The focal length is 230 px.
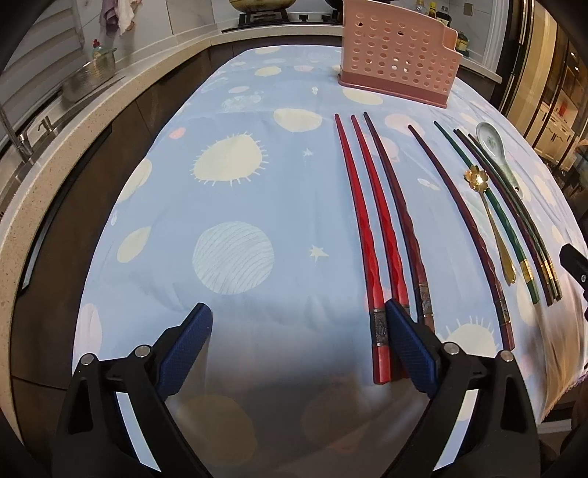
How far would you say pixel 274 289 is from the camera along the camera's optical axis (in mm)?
120

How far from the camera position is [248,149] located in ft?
0.611

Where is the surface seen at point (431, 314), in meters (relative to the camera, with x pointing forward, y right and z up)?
(0.107, 0.078, -0.043)

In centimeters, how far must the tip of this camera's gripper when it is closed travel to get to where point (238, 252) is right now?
4.3

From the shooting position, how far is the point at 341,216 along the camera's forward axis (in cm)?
14.5

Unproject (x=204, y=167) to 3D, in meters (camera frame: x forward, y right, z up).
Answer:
(0.176, -0.077, 0.061)

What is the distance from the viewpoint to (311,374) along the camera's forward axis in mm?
96

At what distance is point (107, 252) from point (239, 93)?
0.257m

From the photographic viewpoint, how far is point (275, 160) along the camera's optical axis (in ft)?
0.579

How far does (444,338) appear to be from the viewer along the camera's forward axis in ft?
0.327

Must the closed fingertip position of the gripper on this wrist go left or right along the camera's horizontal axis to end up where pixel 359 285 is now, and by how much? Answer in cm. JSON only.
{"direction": "right", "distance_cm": 3.6}

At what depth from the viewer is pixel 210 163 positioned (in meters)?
0.178

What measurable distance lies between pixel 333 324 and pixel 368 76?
1.066 feet

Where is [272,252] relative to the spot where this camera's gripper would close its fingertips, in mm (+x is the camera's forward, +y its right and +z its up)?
(2, -13, 27)

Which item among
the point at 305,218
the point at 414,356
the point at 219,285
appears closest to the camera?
the point at 414,356

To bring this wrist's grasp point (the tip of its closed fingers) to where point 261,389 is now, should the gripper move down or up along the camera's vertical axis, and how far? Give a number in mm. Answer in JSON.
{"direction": "down", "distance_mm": 39}

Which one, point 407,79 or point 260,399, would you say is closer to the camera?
point 260,399

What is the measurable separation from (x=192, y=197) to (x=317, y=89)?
0.225 m

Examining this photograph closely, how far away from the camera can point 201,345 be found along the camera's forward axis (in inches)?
3.84

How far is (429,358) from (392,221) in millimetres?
99

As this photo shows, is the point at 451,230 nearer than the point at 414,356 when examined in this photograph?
No

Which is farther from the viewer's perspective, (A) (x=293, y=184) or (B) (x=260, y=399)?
(A) (x=293, y=184)

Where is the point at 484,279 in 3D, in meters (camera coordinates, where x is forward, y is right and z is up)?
(0.116, 0.134, -0.029)

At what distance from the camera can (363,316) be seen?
11.1cm

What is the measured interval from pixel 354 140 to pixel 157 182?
0.603 ft

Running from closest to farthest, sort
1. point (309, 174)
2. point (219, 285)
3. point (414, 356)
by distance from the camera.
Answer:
1. point (414, 356)
2. point (219, 285)
3. point (309, 174)

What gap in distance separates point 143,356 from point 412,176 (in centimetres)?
21.0
